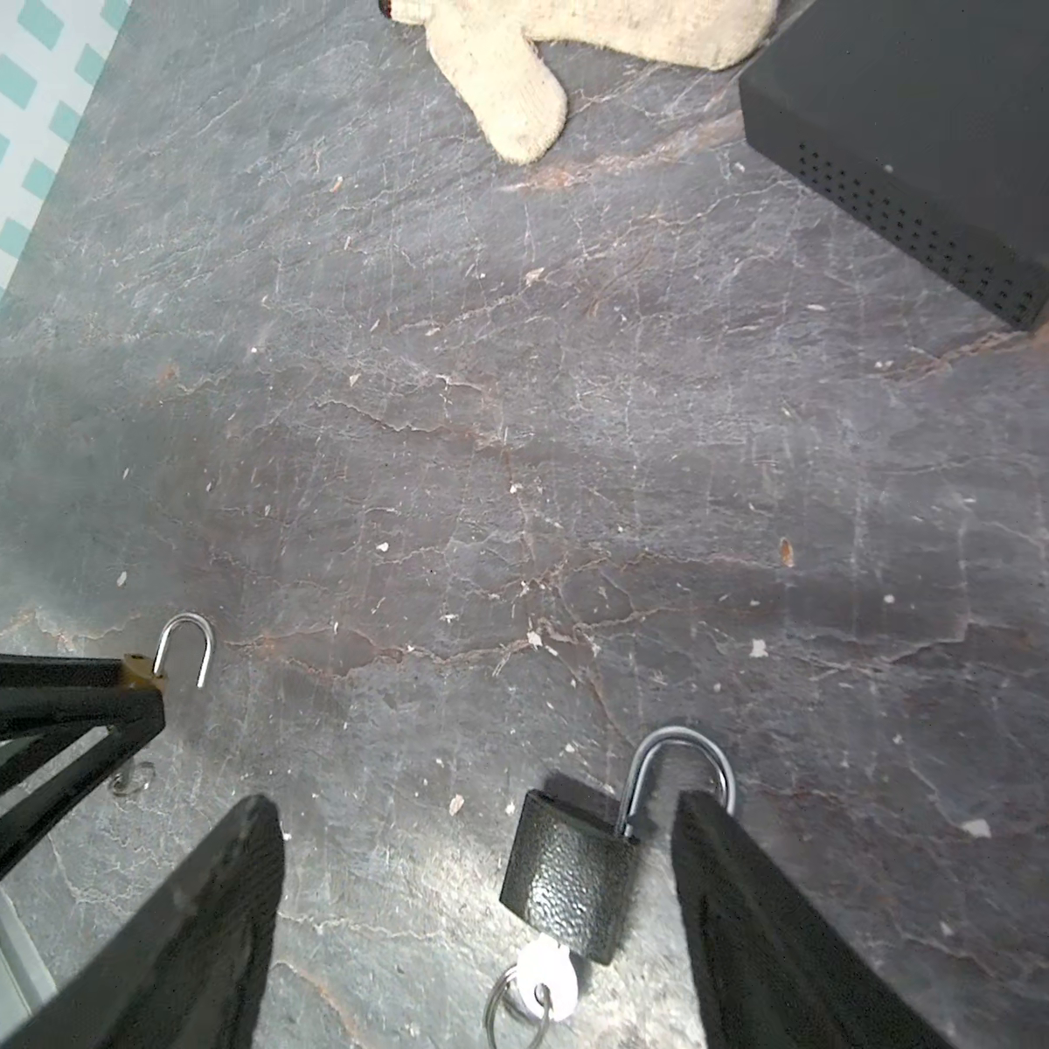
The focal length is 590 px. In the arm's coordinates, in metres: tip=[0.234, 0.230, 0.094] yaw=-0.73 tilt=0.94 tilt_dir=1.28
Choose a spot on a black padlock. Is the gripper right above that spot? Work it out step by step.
Black padlock: at (567, 876)
Where the gripper would land: (619, 795)
Gap right in the picture: about -0.013 m
Gap up in the picture: about -0.017 m
Picture right, in the arm's axes = (cos(yaw), sin(yaw)) = (cos(-0.73), sin(-0.73)) = (0.745, -0.667)
Picture up, in the arm's axes = (-sin(yaw), cos(yaw)) = (0.667, 0.745)
Move = gap right * picture right + gap up * picture up = -0.013 * (0.745, -0.667) + (-0.017) * (0.667, 0.745) = (-0.021, -0.004) m
Target = tip + move = (0.234, 0.230) + (-0.021, -0.004) = (0.213, 0.226) m
Distance to move = sqrt((-0.021)^2 + (-0.004)^2) = 0.021 m
Lined up (within 0.02 m)? 0.021 >= 0.02, so no
